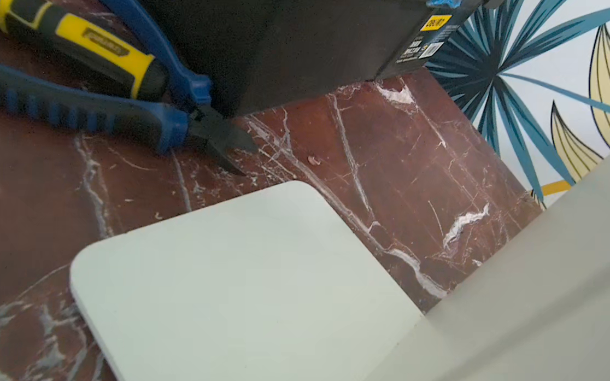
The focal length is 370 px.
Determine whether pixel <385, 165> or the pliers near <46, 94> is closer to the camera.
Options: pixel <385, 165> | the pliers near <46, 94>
the pliers near <46, 94>
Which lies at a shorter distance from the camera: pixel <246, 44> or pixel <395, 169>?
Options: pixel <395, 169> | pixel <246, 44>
pixel <246, 44>
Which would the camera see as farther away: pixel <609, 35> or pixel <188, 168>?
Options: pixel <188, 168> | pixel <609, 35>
pixel <609, 35>
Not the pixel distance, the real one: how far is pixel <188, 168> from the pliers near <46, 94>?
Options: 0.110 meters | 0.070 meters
0.070 meters
